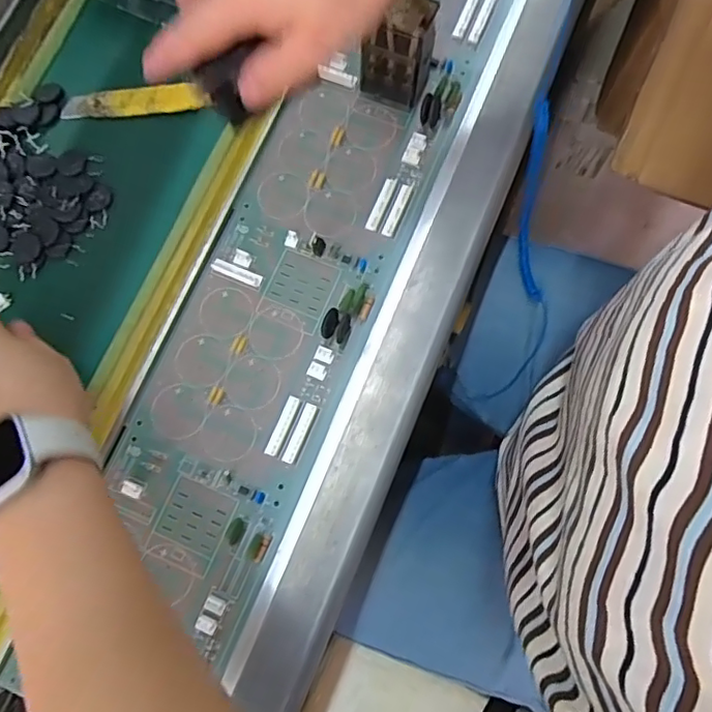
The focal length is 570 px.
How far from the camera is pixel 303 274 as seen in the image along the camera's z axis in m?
0.393

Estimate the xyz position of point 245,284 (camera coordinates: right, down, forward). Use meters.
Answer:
(-0.075, -0.049, 0.391)

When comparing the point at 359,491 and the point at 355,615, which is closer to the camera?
the point at 359,491

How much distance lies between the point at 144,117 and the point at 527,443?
13.91 inches

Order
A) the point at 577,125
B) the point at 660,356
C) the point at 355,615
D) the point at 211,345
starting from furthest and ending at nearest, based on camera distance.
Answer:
the point at 577,125 → the point at 355,615 → the point at 211,345 → the point at 660,356

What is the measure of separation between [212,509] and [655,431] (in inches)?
10.07

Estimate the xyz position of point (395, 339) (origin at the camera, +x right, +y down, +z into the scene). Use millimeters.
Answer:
(25, -10, 367)

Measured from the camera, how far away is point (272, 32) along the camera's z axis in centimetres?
27.2

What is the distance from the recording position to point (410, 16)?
0.373 m

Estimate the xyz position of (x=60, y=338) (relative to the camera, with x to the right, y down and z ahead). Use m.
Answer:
(-0.196, -0.011, 0.380)

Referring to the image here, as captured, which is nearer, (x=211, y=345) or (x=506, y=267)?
(x=211, y=345)

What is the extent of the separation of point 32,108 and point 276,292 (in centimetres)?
22.8

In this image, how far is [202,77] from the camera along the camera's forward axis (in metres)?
0.299

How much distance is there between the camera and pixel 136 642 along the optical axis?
0.246m

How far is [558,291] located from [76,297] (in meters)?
0.391

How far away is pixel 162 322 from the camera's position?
38.5 centimetres

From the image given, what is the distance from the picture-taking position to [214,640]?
0.341 meters

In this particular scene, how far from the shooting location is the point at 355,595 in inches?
19.82

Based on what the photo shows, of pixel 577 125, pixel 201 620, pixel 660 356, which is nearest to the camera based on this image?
pixel 660 356

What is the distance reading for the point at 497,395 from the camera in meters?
0.541

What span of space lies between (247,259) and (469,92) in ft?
0.668

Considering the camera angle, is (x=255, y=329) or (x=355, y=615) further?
(x=355, y=615)

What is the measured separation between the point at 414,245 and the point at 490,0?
0.200 m
